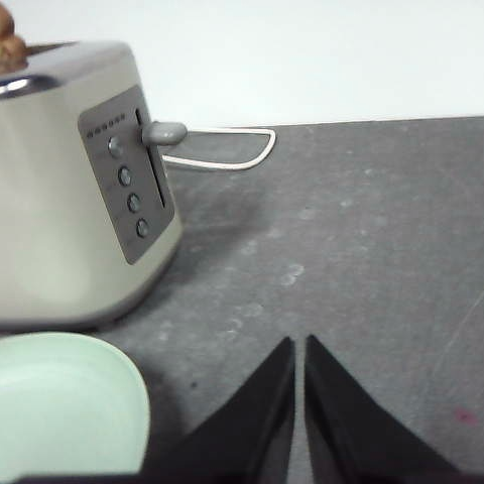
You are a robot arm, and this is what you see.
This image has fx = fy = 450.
What is the Euclidean distance from the gripper fingertips to the mint-green plate at (x=57, y=400)?

9.2 inches.

What is the Euclidean distance from the gripper fingertips to the toaster at (x=75, y=226)?

8.9 inches.

